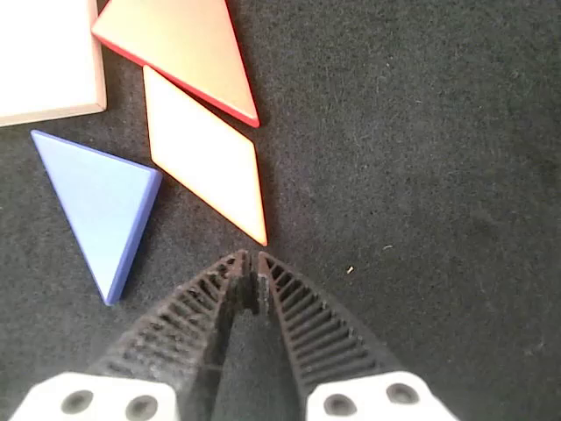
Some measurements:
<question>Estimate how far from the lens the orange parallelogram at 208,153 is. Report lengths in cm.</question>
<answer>13.1</answer>
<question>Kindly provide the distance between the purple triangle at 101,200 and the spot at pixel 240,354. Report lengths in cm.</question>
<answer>6.9</answer>
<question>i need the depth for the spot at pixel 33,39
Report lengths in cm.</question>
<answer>14.2</answer>
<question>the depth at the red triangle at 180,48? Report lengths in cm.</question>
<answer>14.1</answer>
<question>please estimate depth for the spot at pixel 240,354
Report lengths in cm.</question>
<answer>13.4</answer>
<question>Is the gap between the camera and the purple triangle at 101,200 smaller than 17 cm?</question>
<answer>yes</answer>
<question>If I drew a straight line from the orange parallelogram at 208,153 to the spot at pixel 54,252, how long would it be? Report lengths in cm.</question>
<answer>6.4</answer>
